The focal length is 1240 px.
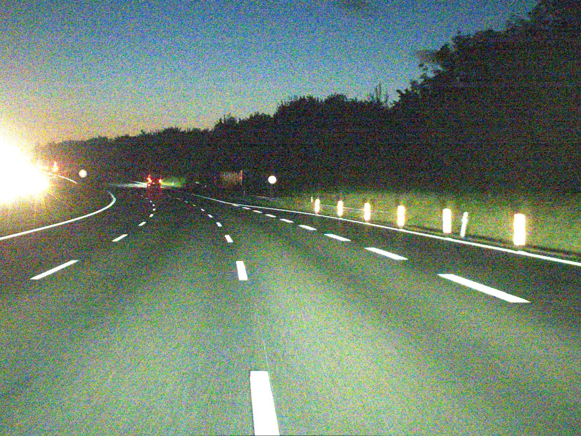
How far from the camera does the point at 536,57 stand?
60262 mm

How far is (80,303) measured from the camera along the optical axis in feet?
56.9

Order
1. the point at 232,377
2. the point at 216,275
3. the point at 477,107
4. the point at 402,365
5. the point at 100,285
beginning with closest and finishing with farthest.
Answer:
the point at 232,377
the point at 402,365
the point at 100,285
the point at 216,275
the point at 477,107

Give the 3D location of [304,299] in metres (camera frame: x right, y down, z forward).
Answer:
(0.20, 1.20, 18.35)

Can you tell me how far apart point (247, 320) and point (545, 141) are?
3857 centimetres

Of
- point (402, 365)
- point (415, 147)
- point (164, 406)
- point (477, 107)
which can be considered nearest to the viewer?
point (164, 406)

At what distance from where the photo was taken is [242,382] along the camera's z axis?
10239 mm

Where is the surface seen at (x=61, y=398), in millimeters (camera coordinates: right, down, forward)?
(-1717, 1345, 9335)

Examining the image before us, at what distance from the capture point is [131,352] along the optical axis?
12161 mm

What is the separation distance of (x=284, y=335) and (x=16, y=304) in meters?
5.07

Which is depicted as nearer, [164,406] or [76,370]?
[164,406]

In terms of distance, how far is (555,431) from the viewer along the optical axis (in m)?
8.17

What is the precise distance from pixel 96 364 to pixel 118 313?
474cm

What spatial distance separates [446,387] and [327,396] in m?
1.20

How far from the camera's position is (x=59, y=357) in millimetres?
11607

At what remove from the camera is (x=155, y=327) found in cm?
1443

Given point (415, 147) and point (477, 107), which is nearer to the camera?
point (477, 107)

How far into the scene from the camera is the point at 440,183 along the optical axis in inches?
2749

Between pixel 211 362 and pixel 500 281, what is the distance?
11822 mm

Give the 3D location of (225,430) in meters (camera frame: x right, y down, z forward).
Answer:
(-0.42, 1.38, 8.15)

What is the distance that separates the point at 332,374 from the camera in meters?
10.7

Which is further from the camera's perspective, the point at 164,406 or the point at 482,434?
the point at 164,406

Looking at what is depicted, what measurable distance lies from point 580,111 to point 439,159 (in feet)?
78.6
